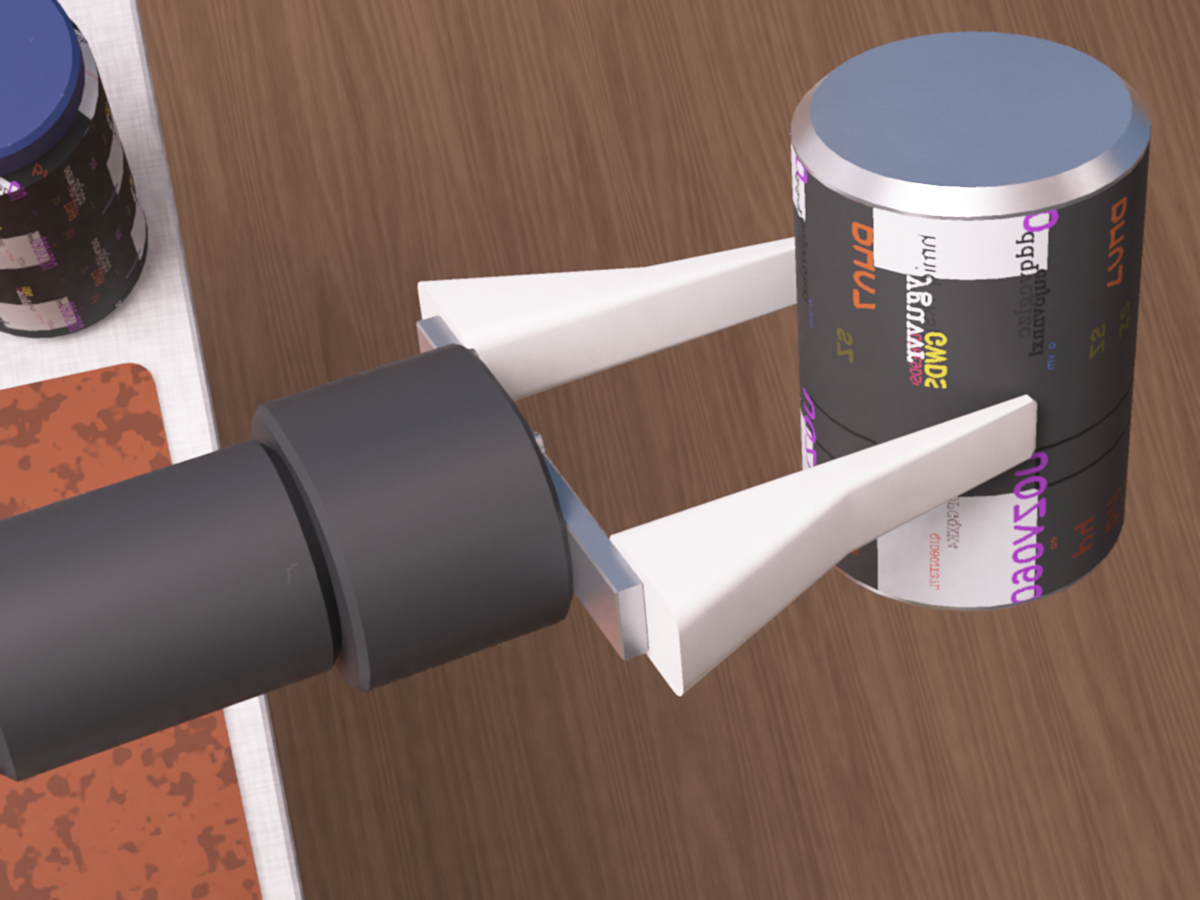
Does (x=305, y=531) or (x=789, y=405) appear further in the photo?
(x=789, y=405)

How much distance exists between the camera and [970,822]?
1.670 meters

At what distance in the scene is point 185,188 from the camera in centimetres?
179.4

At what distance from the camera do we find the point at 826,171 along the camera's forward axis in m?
0.476

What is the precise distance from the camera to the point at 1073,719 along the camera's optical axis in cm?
169.8

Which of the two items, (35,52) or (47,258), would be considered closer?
(35,52)

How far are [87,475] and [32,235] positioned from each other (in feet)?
0.351

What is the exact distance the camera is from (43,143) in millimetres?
738

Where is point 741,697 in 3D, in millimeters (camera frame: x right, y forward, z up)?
(102, 1691, -178)

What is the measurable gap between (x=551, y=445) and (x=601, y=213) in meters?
0.192

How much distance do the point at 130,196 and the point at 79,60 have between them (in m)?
0.095

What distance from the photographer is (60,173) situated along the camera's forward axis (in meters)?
0.754

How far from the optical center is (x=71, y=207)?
77.8cm

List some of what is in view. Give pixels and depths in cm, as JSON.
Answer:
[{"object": "can", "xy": [974, 296], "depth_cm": 47.2}]

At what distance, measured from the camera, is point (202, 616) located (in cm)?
44.5

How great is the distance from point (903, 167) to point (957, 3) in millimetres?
1457

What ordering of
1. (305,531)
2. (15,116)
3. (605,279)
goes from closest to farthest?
(305,531), (605,279), (15,116)

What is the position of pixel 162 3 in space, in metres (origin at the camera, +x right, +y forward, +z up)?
(-0.342, 1.842, 0.349)
